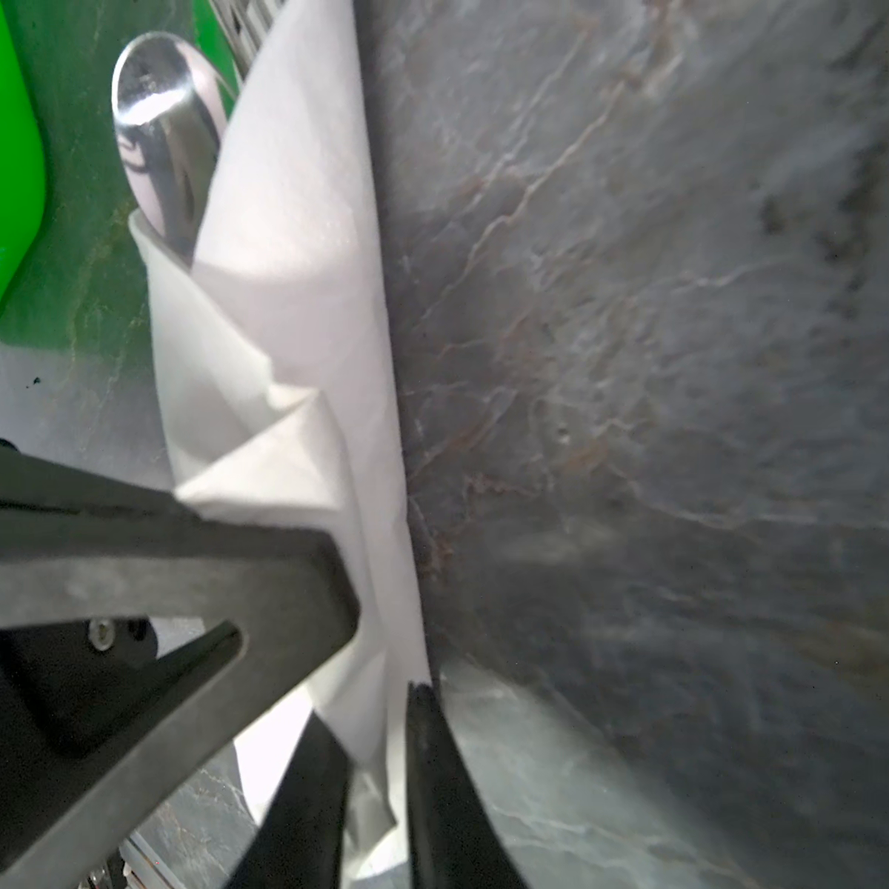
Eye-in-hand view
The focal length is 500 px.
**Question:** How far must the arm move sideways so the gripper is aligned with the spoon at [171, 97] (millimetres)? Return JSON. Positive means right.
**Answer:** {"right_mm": -41}

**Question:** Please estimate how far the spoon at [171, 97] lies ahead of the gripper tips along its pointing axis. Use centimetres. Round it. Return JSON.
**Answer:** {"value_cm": 6}

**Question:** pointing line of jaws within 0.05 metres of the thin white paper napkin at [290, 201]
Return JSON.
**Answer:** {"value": false}

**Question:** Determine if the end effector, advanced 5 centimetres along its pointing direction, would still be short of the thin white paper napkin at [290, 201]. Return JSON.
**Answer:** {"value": false}

